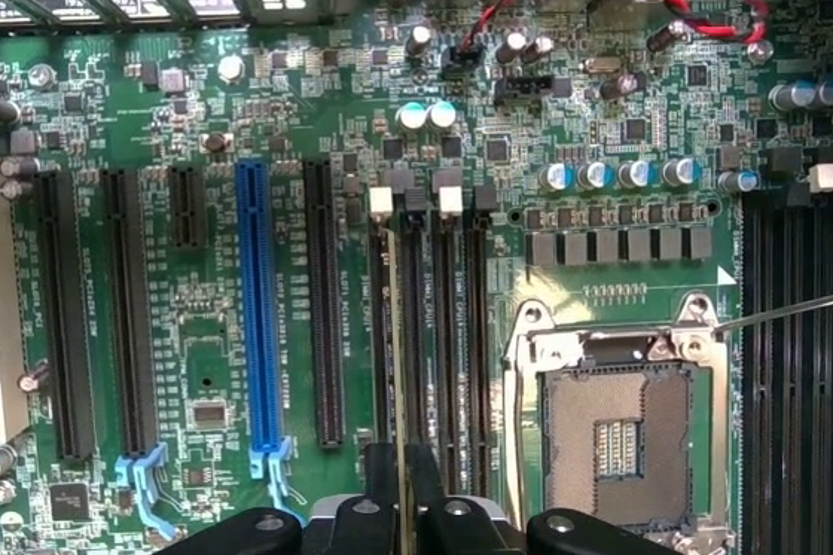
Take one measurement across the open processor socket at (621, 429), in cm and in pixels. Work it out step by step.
Actual span: about 7.7 cm
Opposite edges: (506, 432), (728, 427)
Span in the image = sqrt((728 - 506)^2 + (432 - 427)^2) = 222 px
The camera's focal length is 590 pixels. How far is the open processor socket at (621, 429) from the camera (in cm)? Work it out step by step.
Depth = focal length * actual span / span in the image = 590 * 7.7 / 222 = 20.5 cm
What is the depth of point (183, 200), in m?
0.182
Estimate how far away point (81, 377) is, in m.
0.186
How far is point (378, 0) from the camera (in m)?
0.184
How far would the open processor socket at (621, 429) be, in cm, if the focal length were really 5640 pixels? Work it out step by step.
Depth = focal length * actual span / span in the image = 5640 * 7.7 / 222 = 195.6 cm
